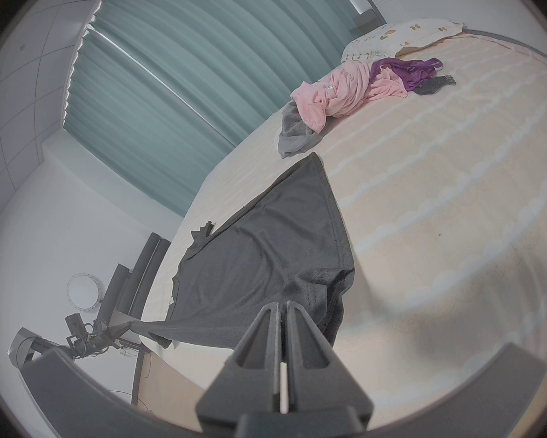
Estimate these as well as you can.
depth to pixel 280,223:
0.294 metres
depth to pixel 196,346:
0.264 metres
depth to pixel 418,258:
0.121 metres
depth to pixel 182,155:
1.760 metres
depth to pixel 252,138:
1.063 metres
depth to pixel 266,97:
1.266 metres
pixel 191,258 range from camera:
0.537 metres
